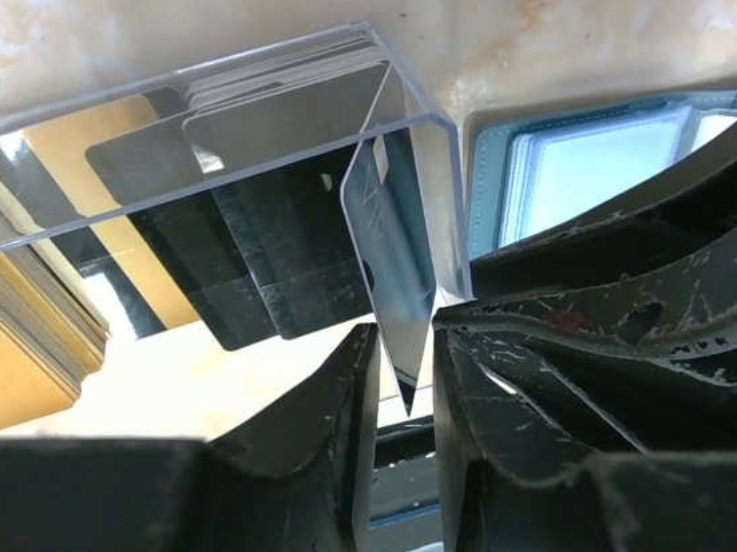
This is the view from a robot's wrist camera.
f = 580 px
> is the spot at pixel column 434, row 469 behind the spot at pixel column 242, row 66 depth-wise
Yes.
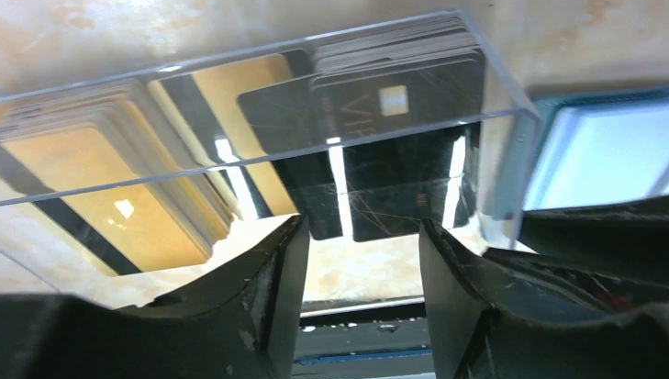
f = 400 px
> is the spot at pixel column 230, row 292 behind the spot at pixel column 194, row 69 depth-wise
No.
